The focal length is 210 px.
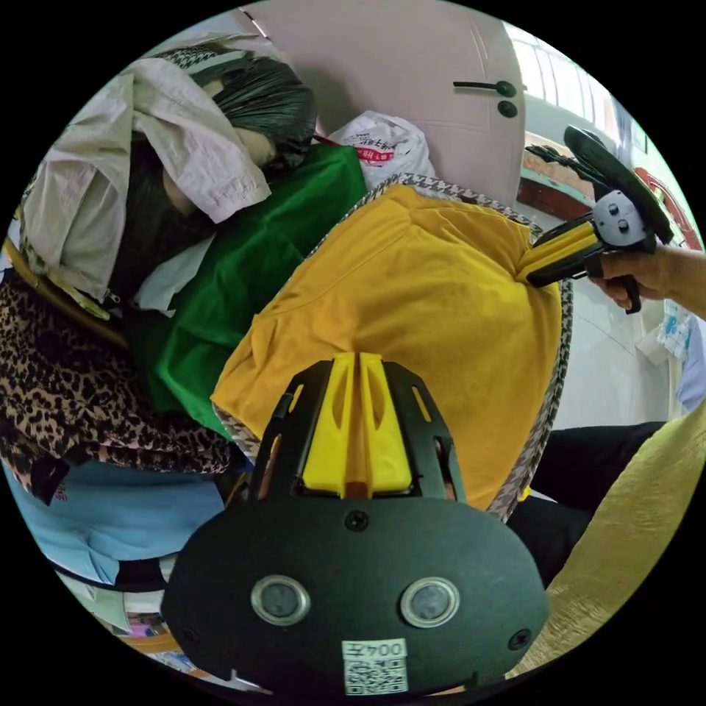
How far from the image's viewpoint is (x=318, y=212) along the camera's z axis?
0.438 m

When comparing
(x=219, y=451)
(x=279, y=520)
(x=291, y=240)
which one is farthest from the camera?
(x=219, y=451)

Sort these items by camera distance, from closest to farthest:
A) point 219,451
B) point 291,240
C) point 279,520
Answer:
point 279,520
point 291,240
point 219,451

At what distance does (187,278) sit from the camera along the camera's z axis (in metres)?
0.327

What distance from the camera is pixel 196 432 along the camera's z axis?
0.478 m

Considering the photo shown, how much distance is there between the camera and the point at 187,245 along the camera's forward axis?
31.3 cm

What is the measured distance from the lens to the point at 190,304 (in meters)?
0.325

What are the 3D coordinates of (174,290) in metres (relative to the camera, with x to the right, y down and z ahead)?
(-0.357, -0.137, 0.303)

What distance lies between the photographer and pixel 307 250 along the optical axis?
1.499 ft

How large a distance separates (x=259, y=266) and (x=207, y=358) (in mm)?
227

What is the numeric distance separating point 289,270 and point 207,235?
209mm

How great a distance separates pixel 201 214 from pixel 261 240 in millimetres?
150

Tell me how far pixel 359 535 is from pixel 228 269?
459mm

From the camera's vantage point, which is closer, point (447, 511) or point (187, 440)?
point (447, 511)

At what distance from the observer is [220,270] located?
0.340m

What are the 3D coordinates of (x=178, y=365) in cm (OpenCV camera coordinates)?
(-36.0, 1.0, 33.1)

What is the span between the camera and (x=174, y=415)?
428mm

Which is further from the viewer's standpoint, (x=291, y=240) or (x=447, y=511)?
(x=291, y=240)

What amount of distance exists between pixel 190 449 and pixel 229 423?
1.129ft

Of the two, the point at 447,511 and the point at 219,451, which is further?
the point at 219,451

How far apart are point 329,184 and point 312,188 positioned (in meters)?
0.055

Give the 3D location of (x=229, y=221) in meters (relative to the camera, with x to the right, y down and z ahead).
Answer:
(-0.285, -0.312, 0.355)

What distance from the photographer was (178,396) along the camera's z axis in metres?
0.353
